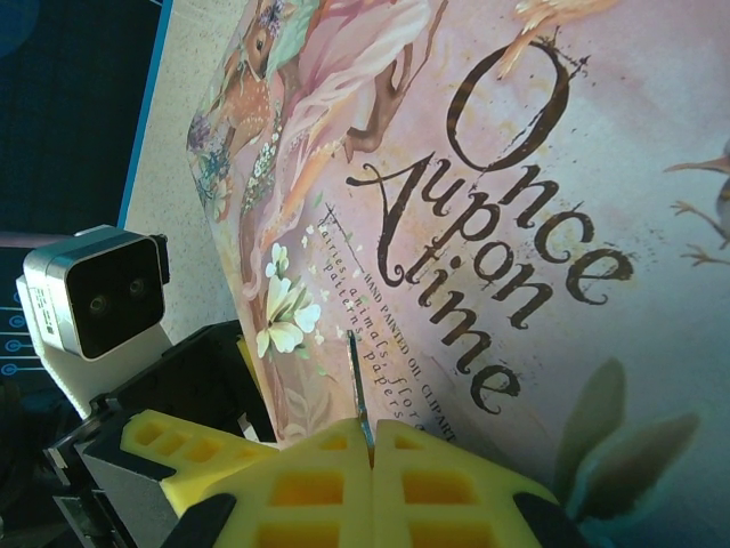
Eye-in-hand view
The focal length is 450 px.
1. how far away is point (42,202) from the camera in this shot
Report lengths in cm. Return JSON.
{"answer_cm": 58.7}
2. Need depth of point (226,159) from the camera. Report lengths in cm. Return JSON.
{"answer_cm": 18.1}
3. depth from camera for point (529,466)
Report lengths in cm. Return JSON.
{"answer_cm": 7.9}
